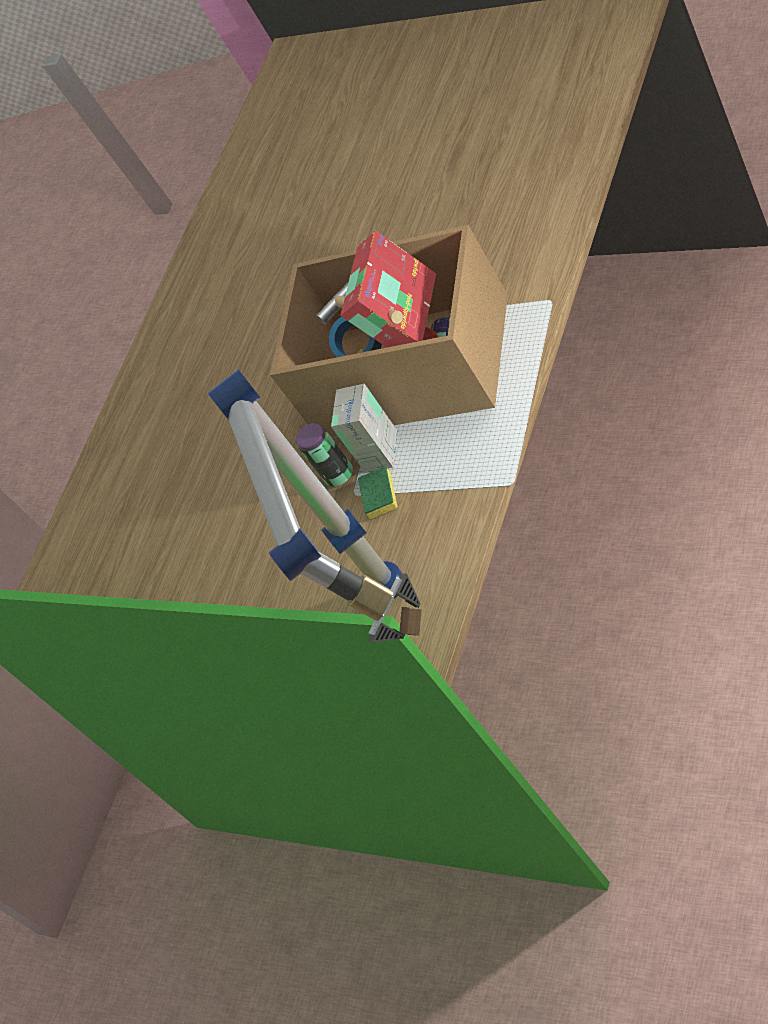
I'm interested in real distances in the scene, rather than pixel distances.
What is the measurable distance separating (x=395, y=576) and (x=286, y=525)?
58.1cm

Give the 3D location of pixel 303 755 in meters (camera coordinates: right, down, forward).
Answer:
(-0.170, 0.514, 3.552)

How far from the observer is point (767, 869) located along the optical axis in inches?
140.62

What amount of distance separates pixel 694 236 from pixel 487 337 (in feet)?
4.745

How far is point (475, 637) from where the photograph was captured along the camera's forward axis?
13.911 ft

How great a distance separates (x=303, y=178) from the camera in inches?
160.00

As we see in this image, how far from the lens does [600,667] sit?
403.2 centimetres

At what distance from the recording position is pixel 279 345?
3.415 metres

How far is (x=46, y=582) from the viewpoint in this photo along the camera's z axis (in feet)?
11.966

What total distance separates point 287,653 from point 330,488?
0.470 meters

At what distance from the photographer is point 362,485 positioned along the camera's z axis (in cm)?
337.0

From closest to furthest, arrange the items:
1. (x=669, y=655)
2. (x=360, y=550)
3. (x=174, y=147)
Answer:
(x=360, y=550) → (x=669, y=655) → (x=174, y=147)

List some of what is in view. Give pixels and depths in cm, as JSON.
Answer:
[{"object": "box", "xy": [388, 290], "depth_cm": 329.2}, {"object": "sponge", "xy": [377, 492], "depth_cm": 334.2}]

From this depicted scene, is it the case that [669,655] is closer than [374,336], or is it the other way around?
[374,336]

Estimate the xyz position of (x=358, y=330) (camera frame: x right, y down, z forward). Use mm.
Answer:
(-56, -396, 3668)

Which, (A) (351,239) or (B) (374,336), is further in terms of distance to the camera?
(A) (351,239)

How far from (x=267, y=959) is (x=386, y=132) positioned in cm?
198.6

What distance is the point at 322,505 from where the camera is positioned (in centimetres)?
297.4
